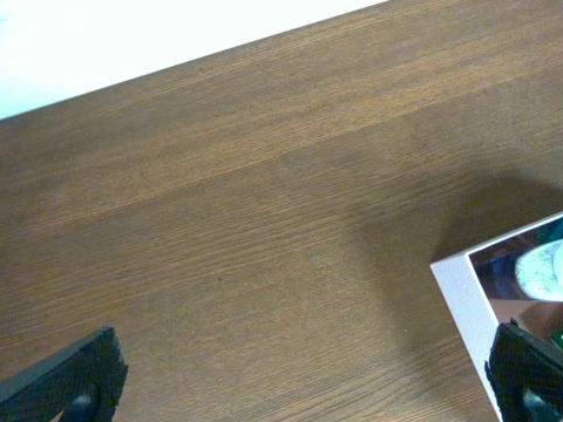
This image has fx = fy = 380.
1. How far forward until the jaws are level with the box at column 485, row 305? Give it in cm. Reply in plain English.
Close to 15.8 centimeters.
2. From the wrist camera view, is the box at column 485, row 305 on the gripper's left side? (Y/N)
N
